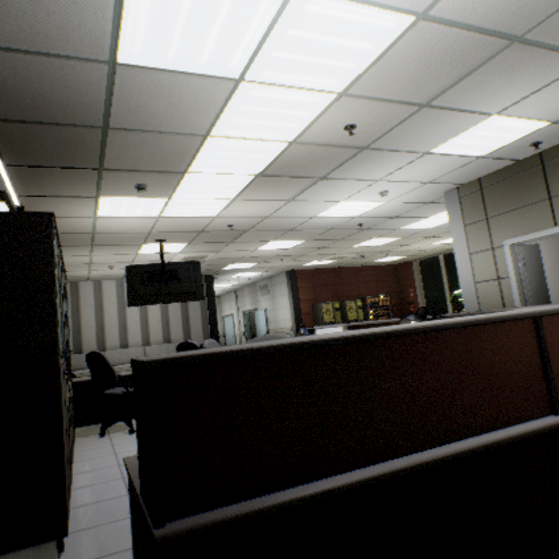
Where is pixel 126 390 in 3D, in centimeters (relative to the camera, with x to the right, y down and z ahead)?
(-220, 158, 596)

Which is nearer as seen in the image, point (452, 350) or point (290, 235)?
point (452, 350)

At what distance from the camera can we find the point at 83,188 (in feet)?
17.4

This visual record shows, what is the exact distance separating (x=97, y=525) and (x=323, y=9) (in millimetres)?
3890

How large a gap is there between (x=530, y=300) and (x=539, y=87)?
3.46 metres

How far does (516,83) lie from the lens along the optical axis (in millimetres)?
4147

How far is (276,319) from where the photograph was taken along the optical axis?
1711 cm

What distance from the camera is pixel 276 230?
29.9 ft

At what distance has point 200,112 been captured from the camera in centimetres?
386

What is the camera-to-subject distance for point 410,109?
436cm

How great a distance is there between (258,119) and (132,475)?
349 centimetres

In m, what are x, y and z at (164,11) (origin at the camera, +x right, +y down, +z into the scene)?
(-0.73, -1.69, 2.59)

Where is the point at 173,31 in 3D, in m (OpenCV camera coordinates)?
(-0.72, -1.68, 2.77)

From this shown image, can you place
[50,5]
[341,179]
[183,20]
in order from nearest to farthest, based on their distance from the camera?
[50,5]
[183,20]
[341,179]

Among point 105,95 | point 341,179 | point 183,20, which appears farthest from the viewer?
point 341,179

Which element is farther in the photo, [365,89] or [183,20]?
[365,89]

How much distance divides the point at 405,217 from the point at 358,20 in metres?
6.82

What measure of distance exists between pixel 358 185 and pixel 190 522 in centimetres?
614

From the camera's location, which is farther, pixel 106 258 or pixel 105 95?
pixel 106 258

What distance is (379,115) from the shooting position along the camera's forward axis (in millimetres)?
4413

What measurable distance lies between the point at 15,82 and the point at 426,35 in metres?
3.12

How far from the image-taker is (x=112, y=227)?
7.28 metres

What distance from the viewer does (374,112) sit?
4338 millimetres
